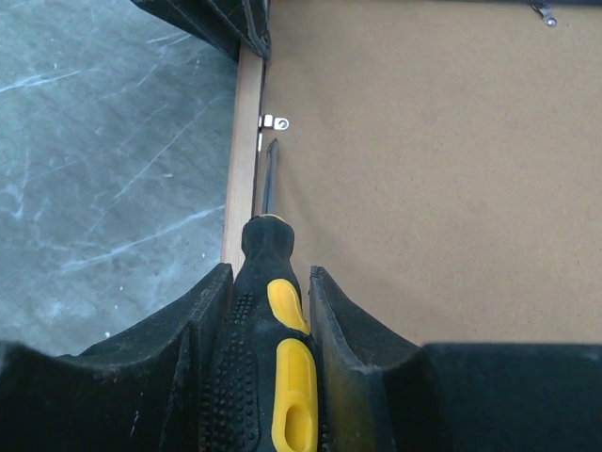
For this image, determine the depth of the surface at (443, 428). In cm, please.
Roughly 3.0 cm.
i need the depth for the surface at (152, 95)
In cm, please.
Roughly 26.4 cm.
the surface at (54, 346) further than 10 cm from cam
Reply YES or NO.
YES.
